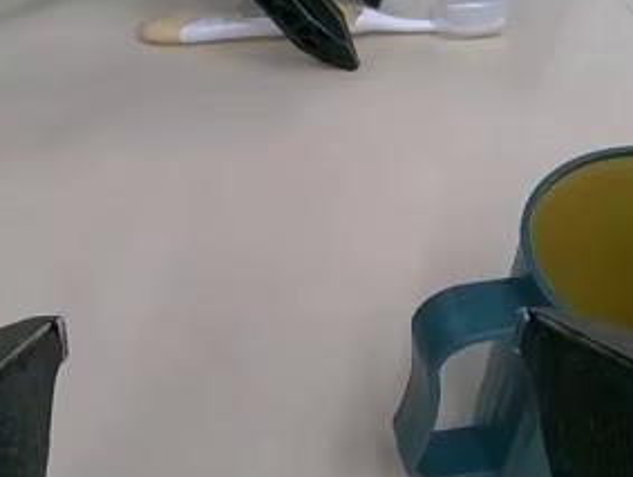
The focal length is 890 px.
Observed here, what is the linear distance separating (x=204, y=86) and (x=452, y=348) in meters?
0.243

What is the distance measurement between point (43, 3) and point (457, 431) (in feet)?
1.088

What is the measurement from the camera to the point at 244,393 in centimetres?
29.1

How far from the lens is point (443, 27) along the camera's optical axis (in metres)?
0.440

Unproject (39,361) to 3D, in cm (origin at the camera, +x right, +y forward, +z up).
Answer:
(-2.8, 8.8, -1.3)

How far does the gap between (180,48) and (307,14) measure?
3.04 inches

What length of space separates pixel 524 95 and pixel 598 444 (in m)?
0.341

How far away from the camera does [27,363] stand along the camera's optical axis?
0.085 meters

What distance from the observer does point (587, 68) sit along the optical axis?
422 millimetres

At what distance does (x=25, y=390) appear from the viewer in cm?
8.4

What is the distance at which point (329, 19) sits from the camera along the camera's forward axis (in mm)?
400

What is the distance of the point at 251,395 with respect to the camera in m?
0.290

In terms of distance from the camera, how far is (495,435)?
0.246 m

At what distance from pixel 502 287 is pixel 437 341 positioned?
0.021m

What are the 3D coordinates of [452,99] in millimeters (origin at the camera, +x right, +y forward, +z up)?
(61, 407, 62)

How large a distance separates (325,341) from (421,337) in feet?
0.297

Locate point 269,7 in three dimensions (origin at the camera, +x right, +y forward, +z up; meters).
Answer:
(-0.021, 0.398, 0.103)

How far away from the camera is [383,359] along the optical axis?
29.9 centimetres
